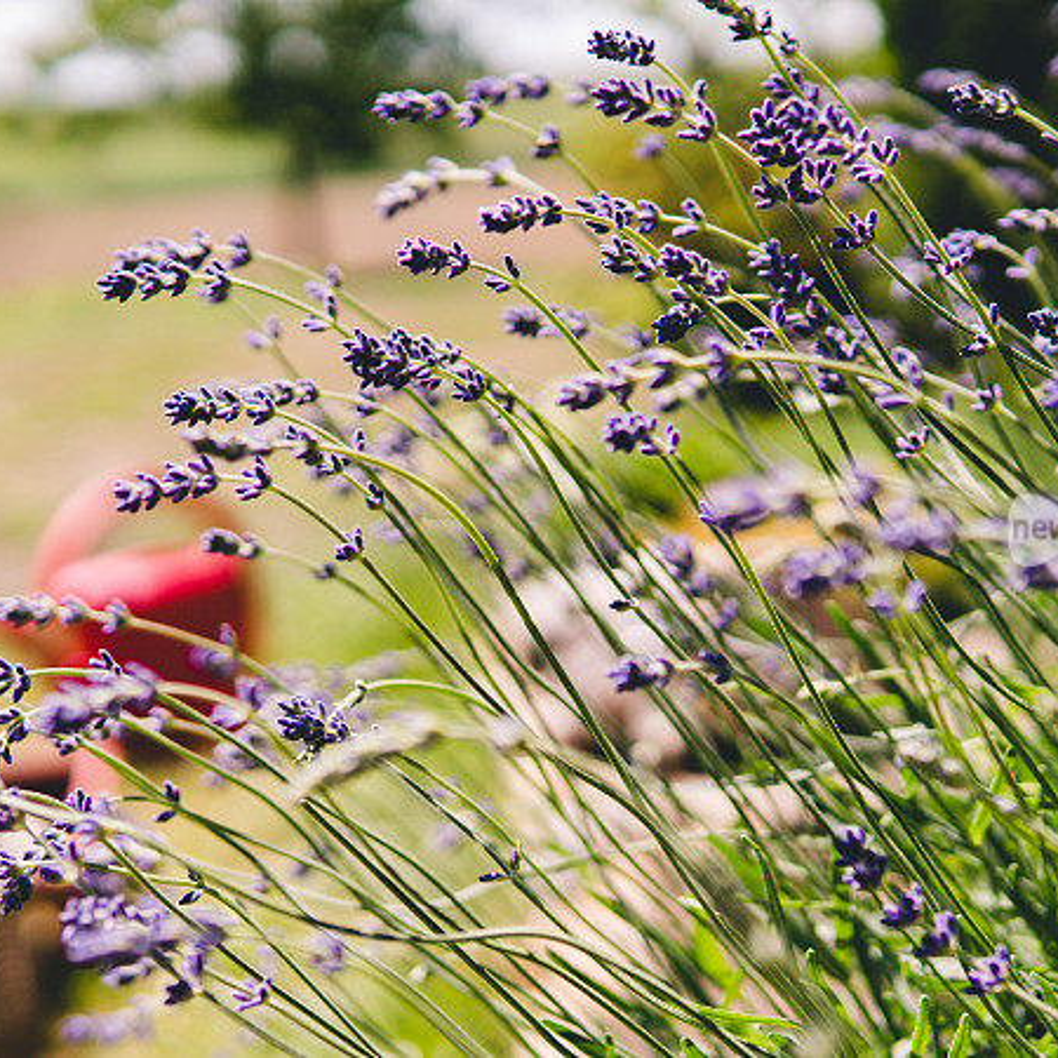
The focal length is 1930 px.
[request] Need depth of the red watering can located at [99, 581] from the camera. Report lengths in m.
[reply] About 1.723 meters
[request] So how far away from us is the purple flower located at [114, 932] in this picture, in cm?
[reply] About 75.8 centimeters
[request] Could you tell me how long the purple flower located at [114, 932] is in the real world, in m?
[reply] About 0.047 meters
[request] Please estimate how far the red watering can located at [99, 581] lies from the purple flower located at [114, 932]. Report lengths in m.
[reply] About 1.003 meters
